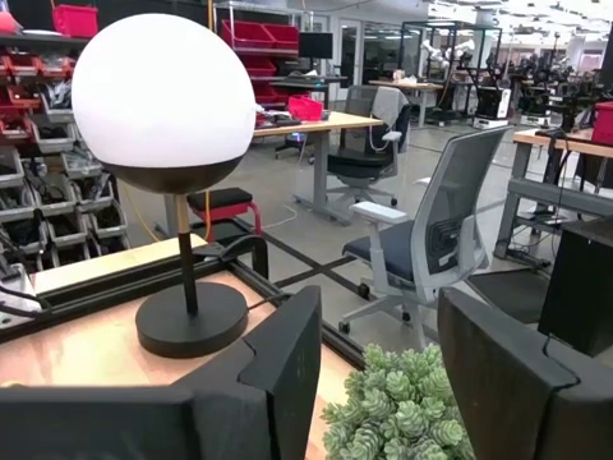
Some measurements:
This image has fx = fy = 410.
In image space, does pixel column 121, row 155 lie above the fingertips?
yes
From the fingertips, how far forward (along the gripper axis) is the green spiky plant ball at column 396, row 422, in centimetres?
13.3 cm
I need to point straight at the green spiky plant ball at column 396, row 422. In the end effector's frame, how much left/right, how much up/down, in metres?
0.032 m right, 0.176 m down
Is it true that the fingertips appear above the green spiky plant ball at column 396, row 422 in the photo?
yes
